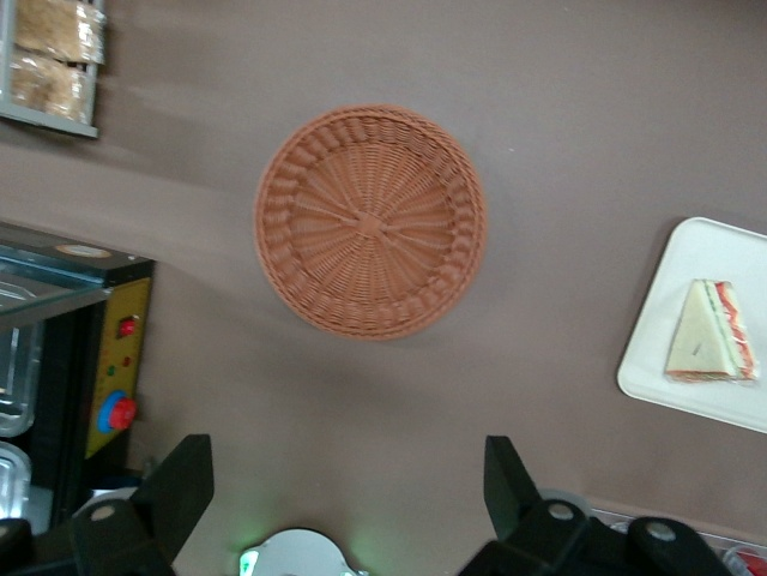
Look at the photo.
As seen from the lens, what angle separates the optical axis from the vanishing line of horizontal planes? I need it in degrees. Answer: 80 degrees
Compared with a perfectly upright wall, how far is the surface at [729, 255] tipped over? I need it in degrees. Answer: 90 degrees
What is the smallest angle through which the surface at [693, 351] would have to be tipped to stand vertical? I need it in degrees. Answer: 0 degrees
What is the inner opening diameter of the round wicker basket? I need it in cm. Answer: 27.4 centimeters
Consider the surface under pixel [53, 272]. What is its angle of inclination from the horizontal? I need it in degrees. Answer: 9 degrees
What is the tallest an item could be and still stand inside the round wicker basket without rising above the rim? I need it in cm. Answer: 4.3 centimeters
